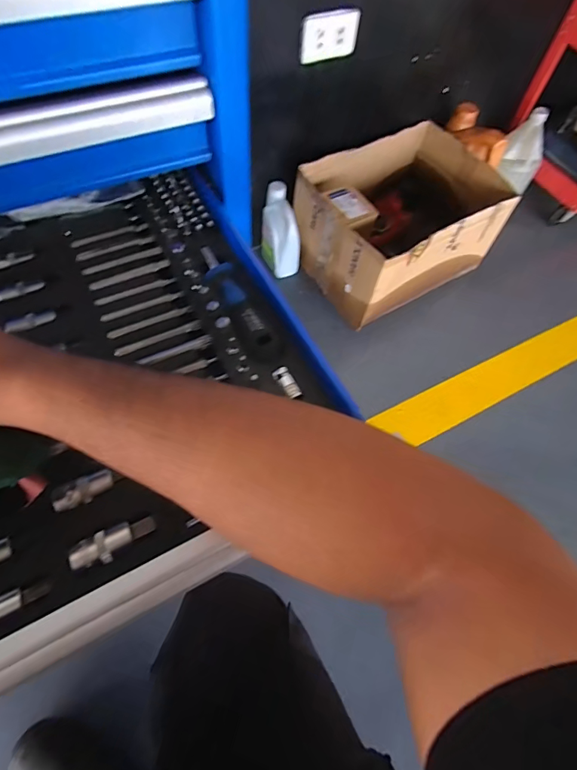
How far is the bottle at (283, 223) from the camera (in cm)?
106.8
